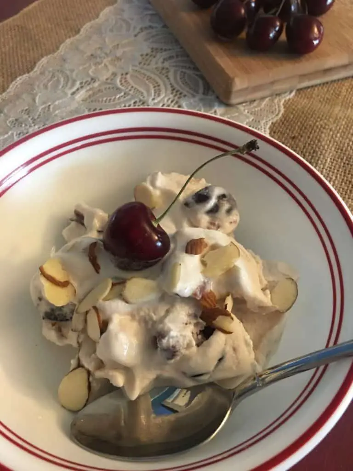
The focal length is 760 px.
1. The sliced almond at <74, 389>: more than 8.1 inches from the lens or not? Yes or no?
yes
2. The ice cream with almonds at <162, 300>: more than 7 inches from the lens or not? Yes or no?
yes
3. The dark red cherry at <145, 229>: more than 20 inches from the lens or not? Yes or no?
no
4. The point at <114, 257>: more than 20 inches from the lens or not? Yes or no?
no
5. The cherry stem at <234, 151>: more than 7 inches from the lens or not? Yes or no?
yes
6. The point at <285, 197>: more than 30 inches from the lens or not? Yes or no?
no
